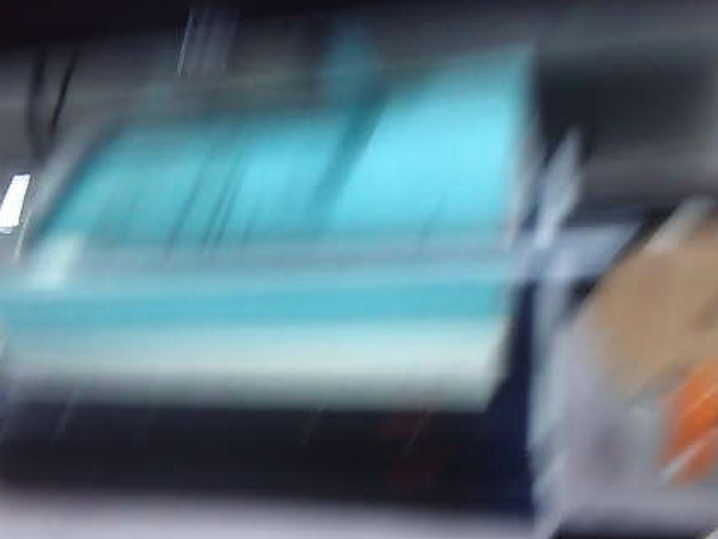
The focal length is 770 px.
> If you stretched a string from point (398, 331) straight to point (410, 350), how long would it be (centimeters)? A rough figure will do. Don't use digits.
One centimetre.
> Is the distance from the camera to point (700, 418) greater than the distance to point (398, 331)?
No.
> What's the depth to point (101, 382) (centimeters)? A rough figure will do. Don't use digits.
Forty centimetres.
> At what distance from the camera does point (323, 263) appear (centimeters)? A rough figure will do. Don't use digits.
Thirty-five centimetres.
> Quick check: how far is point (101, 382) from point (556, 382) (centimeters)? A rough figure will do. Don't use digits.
Twenty-two centimetres.
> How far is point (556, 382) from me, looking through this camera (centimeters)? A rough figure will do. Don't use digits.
Thirty-four centimetres.
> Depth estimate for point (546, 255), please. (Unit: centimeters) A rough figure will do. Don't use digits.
Thirty-three centimetres.
